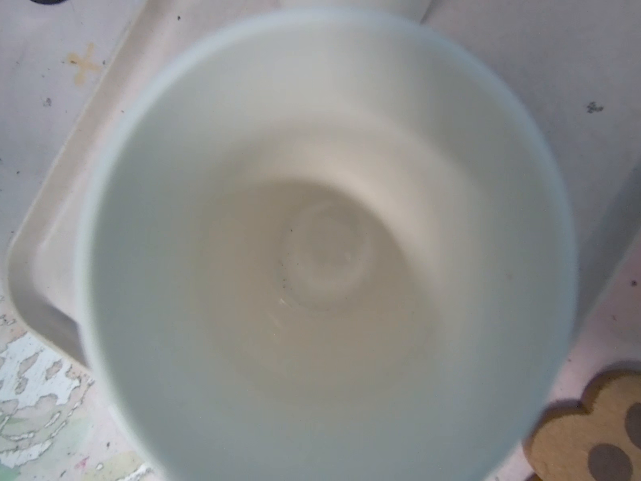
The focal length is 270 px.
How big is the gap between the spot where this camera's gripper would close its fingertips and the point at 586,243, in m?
0.162

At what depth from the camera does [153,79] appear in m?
0.154

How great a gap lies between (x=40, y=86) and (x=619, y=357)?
354 mm

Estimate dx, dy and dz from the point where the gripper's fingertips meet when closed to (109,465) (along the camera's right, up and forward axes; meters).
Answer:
(-0.121, -0.068, 0.059)

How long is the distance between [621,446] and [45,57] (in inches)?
14.76

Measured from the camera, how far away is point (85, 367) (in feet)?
0.493

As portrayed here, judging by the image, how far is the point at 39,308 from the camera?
0.152 metres

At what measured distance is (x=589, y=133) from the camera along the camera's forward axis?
147 millimetres

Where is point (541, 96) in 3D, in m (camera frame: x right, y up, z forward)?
(0.118, 0.072, 0.148)

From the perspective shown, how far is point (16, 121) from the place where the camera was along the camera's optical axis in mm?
159

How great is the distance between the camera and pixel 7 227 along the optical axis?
0.516 feet

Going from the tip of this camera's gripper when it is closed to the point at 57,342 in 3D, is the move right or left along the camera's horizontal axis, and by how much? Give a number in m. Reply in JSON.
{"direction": "left", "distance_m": 0.149}

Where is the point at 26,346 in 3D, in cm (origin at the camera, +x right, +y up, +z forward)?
(-17.2, -5.8, 15.4)

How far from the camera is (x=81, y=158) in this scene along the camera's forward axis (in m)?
0.153

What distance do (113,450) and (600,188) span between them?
0.994 ft

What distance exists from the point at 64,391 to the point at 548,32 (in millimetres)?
328

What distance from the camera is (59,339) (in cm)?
15.1

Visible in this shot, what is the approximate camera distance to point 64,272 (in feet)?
0.501

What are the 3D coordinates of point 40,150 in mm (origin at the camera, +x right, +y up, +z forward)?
(-163, 49, 158)

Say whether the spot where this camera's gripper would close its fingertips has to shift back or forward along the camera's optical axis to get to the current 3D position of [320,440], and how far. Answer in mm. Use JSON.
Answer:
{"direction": "back", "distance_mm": 23}

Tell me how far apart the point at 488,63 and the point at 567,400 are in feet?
0.577

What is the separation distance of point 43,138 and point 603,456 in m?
0.349
